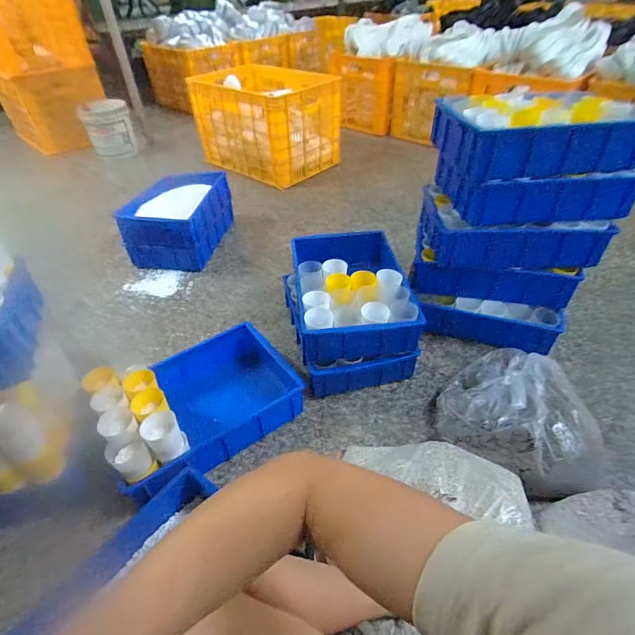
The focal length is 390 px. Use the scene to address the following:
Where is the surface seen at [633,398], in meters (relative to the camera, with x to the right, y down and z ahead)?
(0.806, 0.205, 0.988)

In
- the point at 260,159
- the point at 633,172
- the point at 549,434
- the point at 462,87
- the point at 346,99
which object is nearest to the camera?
the point at 549,434

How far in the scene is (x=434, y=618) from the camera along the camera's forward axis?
217 millimetres

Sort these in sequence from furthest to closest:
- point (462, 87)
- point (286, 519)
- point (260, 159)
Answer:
point (462, 87), point (260, 159), point (286, 519)

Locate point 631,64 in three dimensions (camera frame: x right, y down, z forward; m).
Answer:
(1.567, -1.261, 1.933)

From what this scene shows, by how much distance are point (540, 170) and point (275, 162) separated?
3.958ft

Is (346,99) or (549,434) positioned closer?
(549,434)

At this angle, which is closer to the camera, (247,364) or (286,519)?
(286,519)

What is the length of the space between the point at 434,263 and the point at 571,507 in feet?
1.972

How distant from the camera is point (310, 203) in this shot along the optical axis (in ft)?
5.692

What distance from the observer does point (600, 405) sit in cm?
96.1

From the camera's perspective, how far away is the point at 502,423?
0.770 meters

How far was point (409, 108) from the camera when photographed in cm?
229.3

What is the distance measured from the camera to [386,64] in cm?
237.1

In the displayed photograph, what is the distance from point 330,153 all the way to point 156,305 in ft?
4.195

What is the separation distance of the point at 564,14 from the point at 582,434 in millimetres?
2357

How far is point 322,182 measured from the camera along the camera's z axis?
1.897m

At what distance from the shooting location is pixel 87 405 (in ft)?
2.382

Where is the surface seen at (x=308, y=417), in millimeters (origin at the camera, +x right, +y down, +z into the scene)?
(-20, 231, 892)

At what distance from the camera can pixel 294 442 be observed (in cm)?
85.2

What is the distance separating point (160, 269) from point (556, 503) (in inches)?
50.44

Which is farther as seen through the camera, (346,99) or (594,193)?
(346,99)

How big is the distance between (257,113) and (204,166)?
49.8 centimetres
